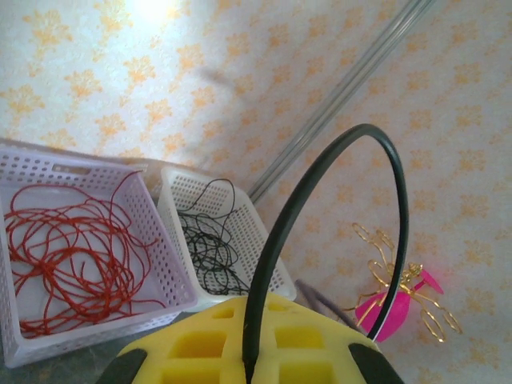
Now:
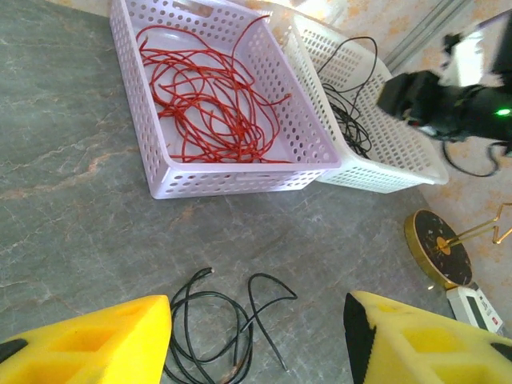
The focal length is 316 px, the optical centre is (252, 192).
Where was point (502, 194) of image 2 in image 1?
[345, 297]
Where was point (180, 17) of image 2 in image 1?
[59, 177]
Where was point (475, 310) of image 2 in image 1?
out of view
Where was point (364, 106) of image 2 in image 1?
[234, 230]
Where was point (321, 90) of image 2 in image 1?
[181, 237]
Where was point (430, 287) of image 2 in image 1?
out of view
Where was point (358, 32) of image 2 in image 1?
[224, 171]
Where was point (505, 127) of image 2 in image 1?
moved
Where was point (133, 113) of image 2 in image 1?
out of view
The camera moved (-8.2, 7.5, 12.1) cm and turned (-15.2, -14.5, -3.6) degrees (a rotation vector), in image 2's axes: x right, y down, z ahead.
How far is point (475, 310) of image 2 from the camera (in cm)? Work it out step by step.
Match in image 1: out of view, so can't triangulate
Depth ~ 51.5 cm
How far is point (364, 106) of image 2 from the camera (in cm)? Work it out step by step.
Match in image 1: (234, 230)
Lens distortion: small
Corrected for the turn = (234, 230) rotated by (15.2, 14.5, 3.6) degrees = (316, 147)
Shift in x = 316 - 364 = -48 px
Pixels from centre = 316 - 252 = 64 px
Depth = (focal length * move right - pixels from centre * move ahead) / shift = (316 * (-8.2) - 64 * 12.1) / (-48) = (-2591.2 - 774.4) / (-48) = -3365.6 / (-48) = 70.1 cm
